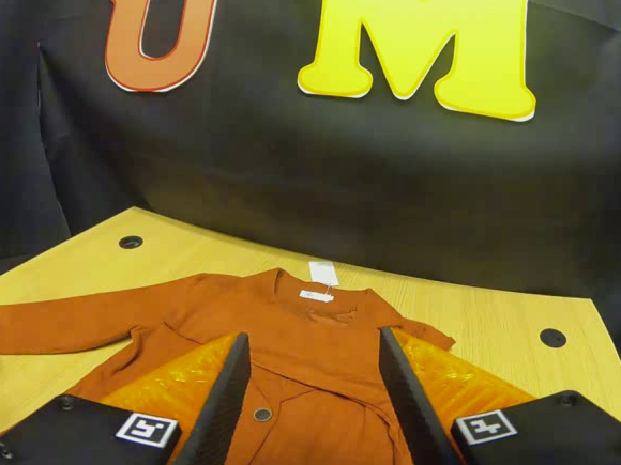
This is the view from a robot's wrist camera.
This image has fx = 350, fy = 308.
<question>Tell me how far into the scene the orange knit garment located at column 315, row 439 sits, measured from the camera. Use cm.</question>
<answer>31 cm.</answer>
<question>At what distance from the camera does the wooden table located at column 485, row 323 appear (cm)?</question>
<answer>51 cm.</answer>
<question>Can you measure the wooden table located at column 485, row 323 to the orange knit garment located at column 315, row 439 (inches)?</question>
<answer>14 in.</answer>
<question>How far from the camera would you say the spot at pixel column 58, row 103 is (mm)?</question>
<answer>622 mm.</answer>
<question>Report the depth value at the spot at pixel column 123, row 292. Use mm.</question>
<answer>513 mm.</answer>
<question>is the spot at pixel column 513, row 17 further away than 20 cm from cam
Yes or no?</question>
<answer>Yes.</answer>
